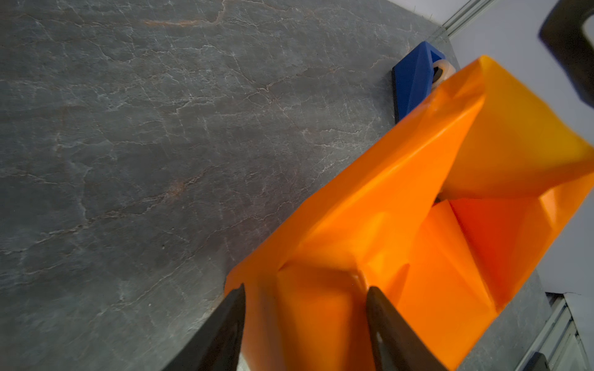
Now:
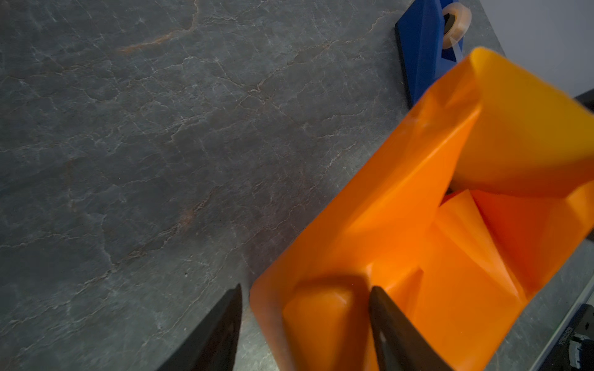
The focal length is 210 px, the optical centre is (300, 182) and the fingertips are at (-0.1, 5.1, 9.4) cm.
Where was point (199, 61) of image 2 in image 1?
[217, 51]
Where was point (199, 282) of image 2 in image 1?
[175, 257]
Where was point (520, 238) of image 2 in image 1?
[493, 241]
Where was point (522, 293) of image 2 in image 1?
[493, 305]
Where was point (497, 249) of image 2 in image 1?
[472, 258]
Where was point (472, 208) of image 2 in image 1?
[452, 219]
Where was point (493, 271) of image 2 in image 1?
[469, 278]
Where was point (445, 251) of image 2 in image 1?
[429, 252]
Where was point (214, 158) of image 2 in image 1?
[215, 140]
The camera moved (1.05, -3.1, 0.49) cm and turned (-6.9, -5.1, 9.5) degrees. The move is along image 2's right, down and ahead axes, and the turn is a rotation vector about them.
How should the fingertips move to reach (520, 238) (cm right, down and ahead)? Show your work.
Match in image 1: (493, 241)
Lens distortion: small
Corrected for the turn = (493, 241) rotated by (6.9, 5.1, -9.5) degrees = (532, 182)
Disparity in y = 182 - 238 = -56 px
Pixels from centre = 182 - 182 = 0 px
Depth = (focal length * move down - pixels from centre * move ahead) / disparity = (210 * (-3.1) - 0 * 0.49) / (-56) = (-651 - 0) / (-56) = -651 / (-56) = 11.6 cm
Right of the camera ≈ 12.2 cm
Down from the camera ≈ 2.9 cm
From the fingertips = (right, down, depth) - fingertips = (12.2, 2.9, 11.6) - (-0.1, 5.1, 9.4) = (12.3, -2.2, 2.2) cm
If I closed now, would that point be between the fingertips? no
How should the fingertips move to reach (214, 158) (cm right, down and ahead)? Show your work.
Match in image 1: (215, 140)
Lens distortion: small
Corrected for the turn = (215, 140) rotated by (6.9, 5.1, -9.5) degrees = (226, 128)
Disparity in y = 128 - 158 = -30 px
Pixels from centre = 128 - 182 = -54 px
Depth = (focal length * move down - pixels from centre * move ahead) / disparity = (210 * (-3.1) - (-54) * 0.49) / (-30) = (-651 - (-26.46)) / (-30) = -624.54 / (-30) = 20.8 cm
Right of the camera ≈ -8.5 cm
Down from the camera ≈ -2.2 cm
From the fingertips = (right, down, depth) - fingertips = (-8.5, -2.2, 20.8) - (-0.1, 5.1, 9.4) = (-8.4, -7.3, 11.4) cm
If I closed now, would that point be between the fingertips? no
